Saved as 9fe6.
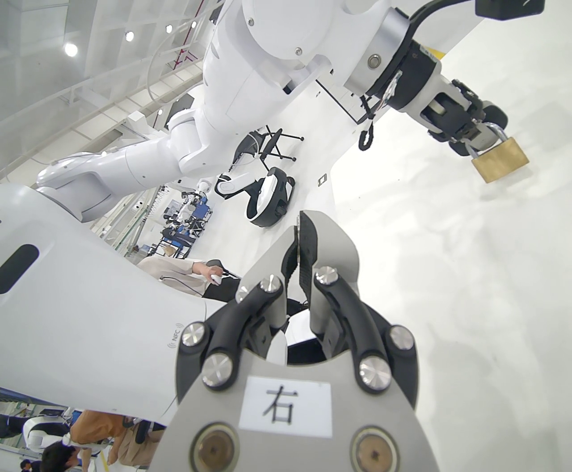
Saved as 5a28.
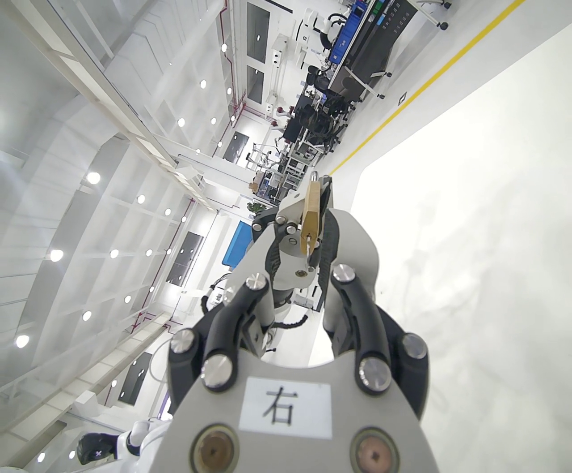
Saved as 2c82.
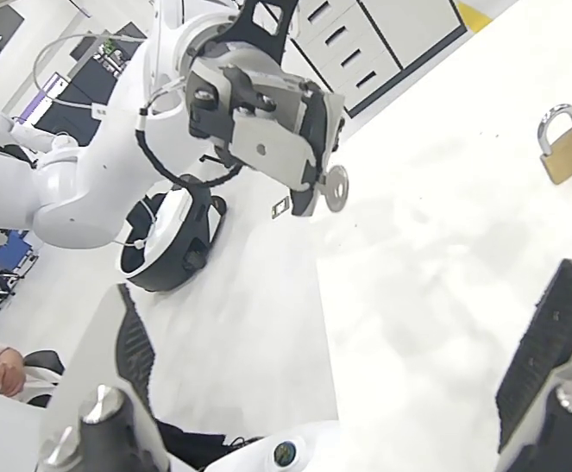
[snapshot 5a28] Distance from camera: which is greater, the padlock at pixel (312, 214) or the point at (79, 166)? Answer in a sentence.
Checking the padlock at pixel (312, 214) against the point at (79, 166), the farther from the camera turns out to be the point at (79, 166).
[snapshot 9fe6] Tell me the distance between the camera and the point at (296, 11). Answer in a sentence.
The distance from the camera to the point at (296, 11) is 162 millimeters.
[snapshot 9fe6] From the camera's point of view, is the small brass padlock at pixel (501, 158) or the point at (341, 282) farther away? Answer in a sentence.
Depth comparison of the point at (341, 282) and the small brass padlock at pixel (501, 158): the farther is the small brass padlock at pixel (501, 158).
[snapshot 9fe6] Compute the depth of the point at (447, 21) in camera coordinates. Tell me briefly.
The scene depth at the point at (447, 21) is 1637 millimeters.
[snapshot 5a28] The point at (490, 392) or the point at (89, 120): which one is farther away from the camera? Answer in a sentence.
Of the point at (490, 392) and the point at (89, 120), the one with the larger depth is the point at (89, 120).
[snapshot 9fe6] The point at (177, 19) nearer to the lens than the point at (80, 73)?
no
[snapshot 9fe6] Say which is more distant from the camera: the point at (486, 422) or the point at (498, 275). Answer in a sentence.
Comparing the point at (498, 275) and the point at (486, 422), the more distant object is the point at (498, 275).
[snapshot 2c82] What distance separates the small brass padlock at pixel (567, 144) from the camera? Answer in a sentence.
The distance from the camera to the small brass padlock at pixel (567, 144) comes out to 315 millimeters.
